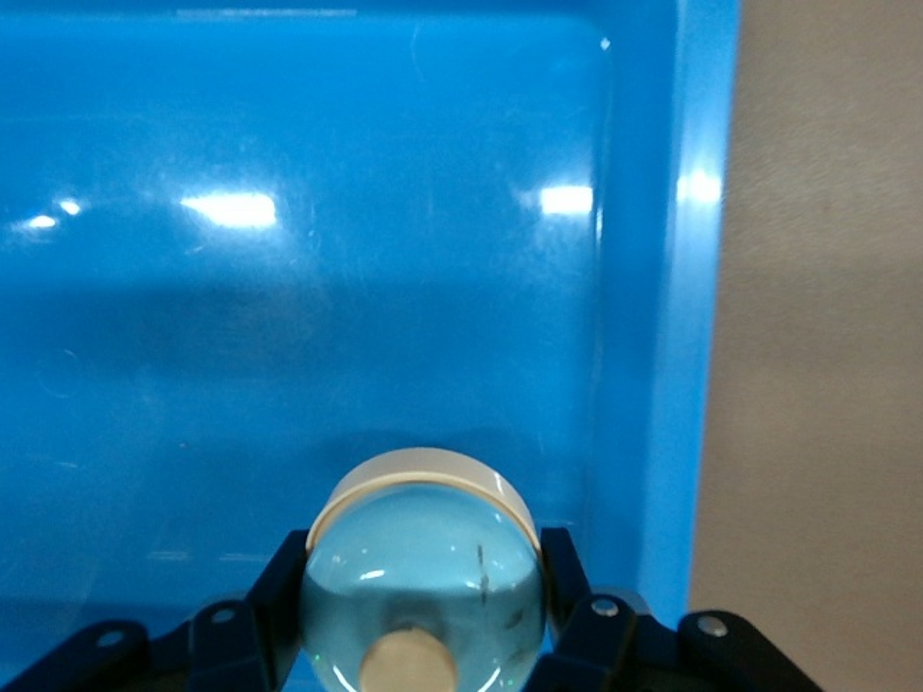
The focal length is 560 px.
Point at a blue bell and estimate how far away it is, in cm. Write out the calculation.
Location: (427, 570)
Opposite edges: (305, 569), (542, 569)
Span in the image = 542 - 305 = 237 px
True span ~ 5.5 cm
Distance = focal length * true span / span in the image = 560 * 5.5 / 237 = 13.0 cm
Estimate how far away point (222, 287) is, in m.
0.174
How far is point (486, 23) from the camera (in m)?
0.156
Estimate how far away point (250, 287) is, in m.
0.173
